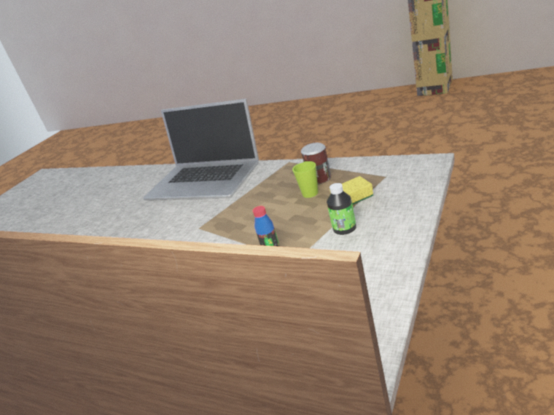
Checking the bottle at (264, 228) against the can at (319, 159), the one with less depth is the bottle.
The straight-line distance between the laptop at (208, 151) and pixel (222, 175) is 16 cm.
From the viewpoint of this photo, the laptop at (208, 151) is 177 cm away.
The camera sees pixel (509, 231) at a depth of 221 cm.
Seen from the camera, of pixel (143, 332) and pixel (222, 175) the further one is pixel (222, 175).
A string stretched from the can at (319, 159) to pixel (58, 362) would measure 87 cm.
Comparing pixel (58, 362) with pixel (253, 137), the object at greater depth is pixel (253, 137).
